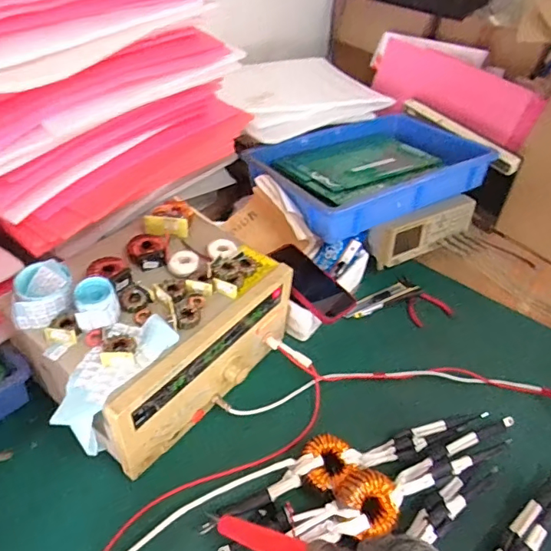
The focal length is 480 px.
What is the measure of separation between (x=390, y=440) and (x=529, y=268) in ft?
1.969

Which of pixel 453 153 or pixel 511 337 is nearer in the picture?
pixel 511 337

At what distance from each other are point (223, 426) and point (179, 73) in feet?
1.672

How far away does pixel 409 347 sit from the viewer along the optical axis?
34.49 inches

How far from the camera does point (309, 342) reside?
0.830 meters

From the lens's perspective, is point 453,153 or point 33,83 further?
point 453,153

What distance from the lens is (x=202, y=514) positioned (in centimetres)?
57.2

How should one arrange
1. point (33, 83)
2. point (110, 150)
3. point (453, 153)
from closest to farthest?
point (33, 83)
point (110, 150)
point (453, 153)

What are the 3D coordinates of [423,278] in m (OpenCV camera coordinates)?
(0.297, 0.007, 0.954)

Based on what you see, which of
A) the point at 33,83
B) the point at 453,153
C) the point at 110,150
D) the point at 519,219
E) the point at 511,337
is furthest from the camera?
the point at 519,219

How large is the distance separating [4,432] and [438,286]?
0.781m

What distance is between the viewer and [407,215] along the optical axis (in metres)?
0.876

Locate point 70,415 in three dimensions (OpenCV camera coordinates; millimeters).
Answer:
(-225, 154, 524)

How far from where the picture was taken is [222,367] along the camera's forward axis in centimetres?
67.7

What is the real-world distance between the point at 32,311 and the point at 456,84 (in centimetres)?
101.4

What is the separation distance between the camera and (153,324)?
0.585 metres

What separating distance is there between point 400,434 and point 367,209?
0.363 m

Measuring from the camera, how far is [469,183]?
944mm

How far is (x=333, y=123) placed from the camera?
1028 millimetres

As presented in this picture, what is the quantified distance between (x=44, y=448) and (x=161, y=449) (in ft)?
0.548

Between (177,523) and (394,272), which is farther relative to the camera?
(394,272)

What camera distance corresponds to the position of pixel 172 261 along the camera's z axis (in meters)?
0.674

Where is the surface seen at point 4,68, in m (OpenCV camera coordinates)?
(-0.302, -0.231, 0.532)
